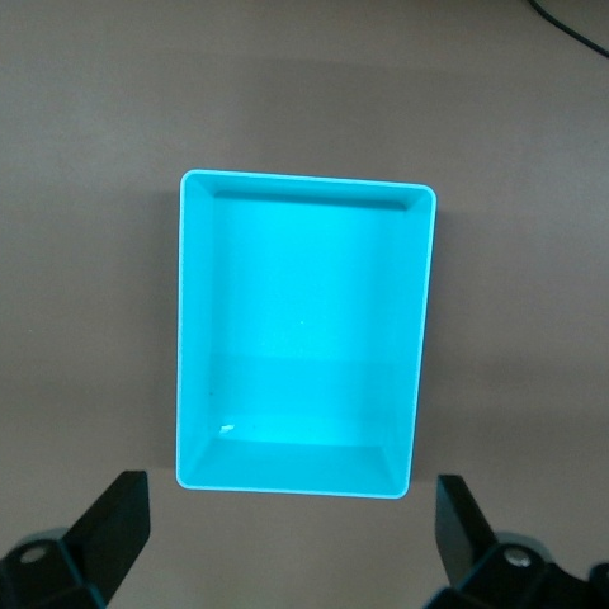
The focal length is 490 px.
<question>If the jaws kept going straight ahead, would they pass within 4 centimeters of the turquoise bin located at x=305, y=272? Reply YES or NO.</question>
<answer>NO</answer>
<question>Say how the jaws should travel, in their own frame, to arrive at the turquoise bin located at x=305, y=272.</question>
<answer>1.2 centimeters left, 5.3 centimeters up, 39.7 centimeters forward</answer>
